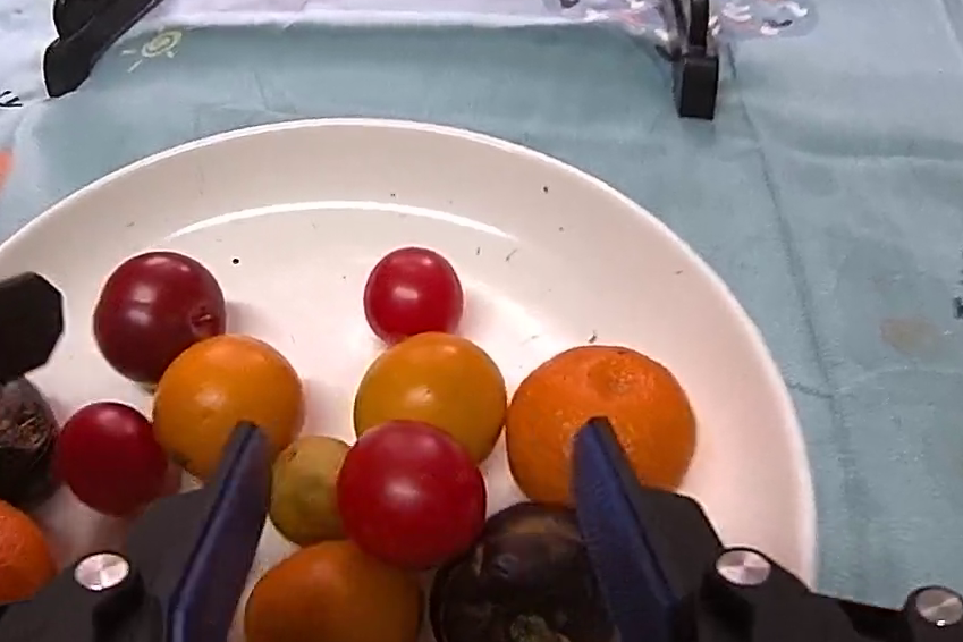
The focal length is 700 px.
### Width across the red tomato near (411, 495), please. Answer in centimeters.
Around 3.0 centimeters across.

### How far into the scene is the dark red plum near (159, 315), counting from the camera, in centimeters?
17.9 centimeters from the camera.

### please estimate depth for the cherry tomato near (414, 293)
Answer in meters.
0.193 meters or so.

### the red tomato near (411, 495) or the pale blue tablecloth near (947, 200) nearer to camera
The red tomato.

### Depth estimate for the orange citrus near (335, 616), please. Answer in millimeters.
The orange citrus near (335, 616) sits about 123 millimeters away.

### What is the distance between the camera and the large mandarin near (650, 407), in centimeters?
Roughly 14.6 centimeters.

